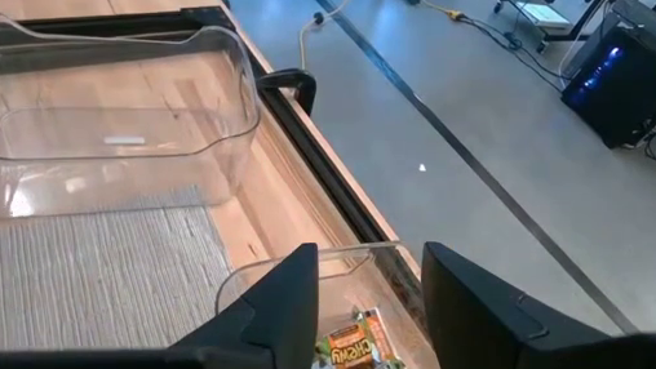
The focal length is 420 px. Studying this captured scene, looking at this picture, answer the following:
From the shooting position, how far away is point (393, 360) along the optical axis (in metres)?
0.342

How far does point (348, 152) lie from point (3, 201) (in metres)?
1.475

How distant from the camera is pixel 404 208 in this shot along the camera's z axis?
5.466 feet

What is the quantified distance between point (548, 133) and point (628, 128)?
1.387 feet

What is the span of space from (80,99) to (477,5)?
10.831 ft

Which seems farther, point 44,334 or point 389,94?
point 389,94

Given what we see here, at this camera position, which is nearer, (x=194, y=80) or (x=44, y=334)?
(x=44, y=334)

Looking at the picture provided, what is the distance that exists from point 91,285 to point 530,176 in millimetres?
2041

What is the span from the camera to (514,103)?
2.413 m

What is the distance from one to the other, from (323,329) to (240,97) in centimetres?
31.9

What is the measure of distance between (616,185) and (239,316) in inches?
101.40

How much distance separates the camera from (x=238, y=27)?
0.615 metres

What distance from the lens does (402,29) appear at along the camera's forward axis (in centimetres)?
264.6

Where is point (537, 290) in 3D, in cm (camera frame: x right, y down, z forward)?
(79.9, 40.6, 158.0)

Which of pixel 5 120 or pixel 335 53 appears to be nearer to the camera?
pixel 5 120

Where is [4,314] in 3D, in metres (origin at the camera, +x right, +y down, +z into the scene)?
(-0.248, 0.099, 0.319)

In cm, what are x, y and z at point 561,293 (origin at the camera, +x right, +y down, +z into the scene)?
(90.0, 42.1, 160.0)

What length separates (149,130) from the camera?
0.473m

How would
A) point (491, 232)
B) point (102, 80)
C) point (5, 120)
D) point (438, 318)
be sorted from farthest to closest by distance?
1. point (491, 232)
2. point (102, 80)
3. point (5, 120)
4. point (438, 318)

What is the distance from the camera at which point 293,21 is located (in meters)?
2.370

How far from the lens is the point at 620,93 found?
7.482ft

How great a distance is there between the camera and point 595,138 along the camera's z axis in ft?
7.844

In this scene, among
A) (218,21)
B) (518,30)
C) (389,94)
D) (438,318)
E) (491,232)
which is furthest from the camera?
(518,30)
